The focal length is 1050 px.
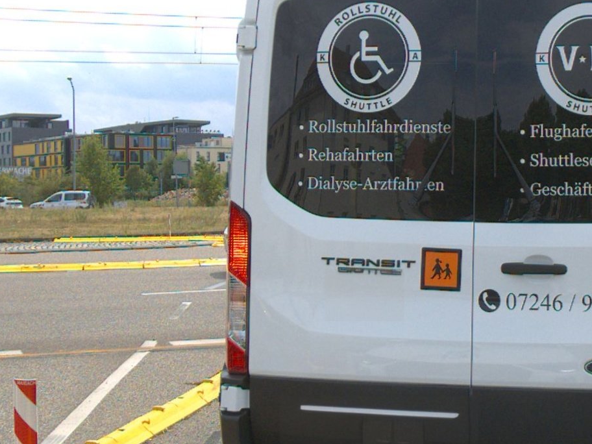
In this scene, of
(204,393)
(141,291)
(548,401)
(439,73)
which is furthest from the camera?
(141,291)

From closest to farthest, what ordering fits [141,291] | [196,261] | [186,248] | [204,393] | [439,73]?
1. [439,73]
2. [204,393]
3. [141,291]
4. [196,261]
5. [186,248]

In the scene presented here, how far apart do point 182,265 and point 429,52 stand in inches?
593

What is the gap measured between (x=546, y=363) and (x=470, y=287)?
37cm

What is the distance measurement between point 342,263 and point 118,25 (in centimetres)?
3503

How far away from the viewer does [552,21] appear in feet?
12.5

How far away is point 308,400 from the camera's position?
12.9ft

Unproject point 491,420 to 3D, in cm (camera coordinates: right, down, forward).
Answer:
(67, 65, 356)

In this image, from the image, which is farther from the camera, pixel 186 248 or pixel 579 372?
pixel 186 248

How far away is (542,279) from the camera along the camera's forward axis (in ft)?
12.2

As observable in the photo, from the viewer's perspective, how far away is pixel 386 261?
151 inches

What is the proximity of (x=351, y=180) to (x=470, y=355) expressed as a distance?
751 millimetres

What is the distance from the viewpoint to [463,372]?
3769mm

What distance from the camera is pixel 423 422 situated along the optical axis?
373 centimetres

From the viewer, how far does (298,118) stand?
4015mm

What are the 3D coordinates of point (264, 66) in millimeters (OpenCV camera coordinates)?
(-121, -568, 4030)

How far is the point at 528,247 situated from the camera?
12.4 feet

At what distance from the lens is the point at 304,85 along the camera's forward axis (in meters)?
3.93

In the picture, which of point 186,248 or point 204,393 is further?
point 186,248

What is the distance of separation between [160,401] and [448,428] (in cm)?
414

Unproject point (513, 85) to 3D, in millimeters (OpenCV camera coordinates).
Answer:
(786, -470, 3740)

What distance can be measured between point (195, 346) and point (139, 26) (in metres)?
29.0

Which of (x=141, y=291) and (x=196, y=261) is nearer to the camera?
(x=141, y=291)
